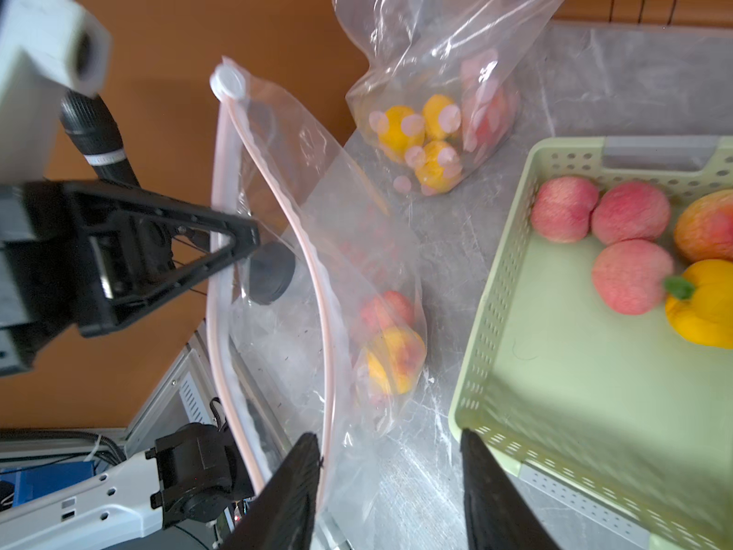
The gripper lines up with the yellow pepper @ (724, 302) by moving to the right.
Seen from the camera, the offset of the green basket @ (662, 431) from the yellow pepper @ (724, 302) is 18 millimetres to the left, 108 millimetres down and 34 millimetres forward.
